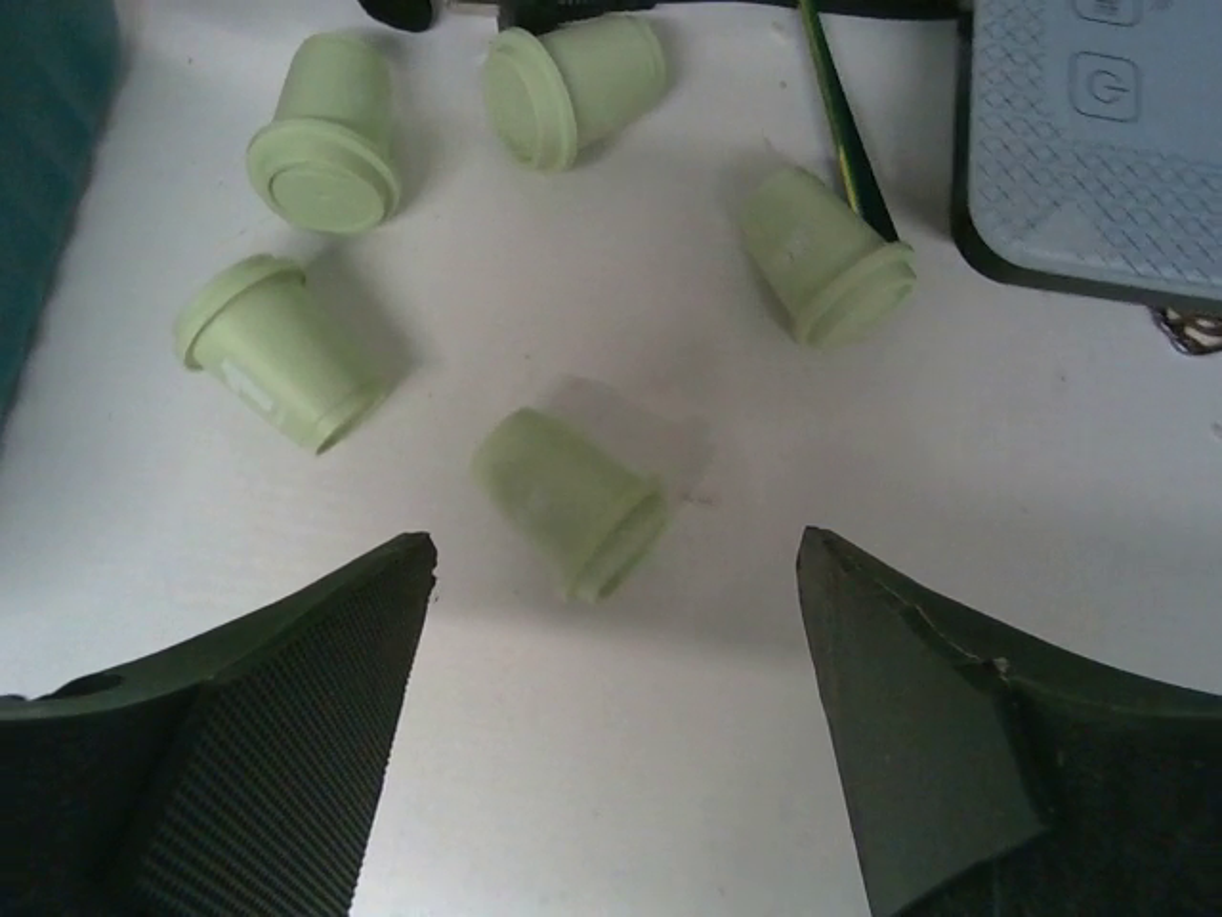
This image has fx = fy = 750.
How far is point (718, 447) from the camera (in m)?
0.202
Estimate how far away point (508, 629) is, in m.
0.188
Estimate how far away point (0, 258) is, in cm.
16.8
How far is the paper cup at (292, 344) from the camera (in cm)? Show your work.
Actual span: about 2.7 cm
Endpoints: (240, 397), (324, 313)
Span in the image = sqrt((324 - 240)^2 + (397 - 313)^2) = 119 px
Distance from the camera = focal length * actual span / span in the image = 750 * 2.7 / 119 = 17.0 cm
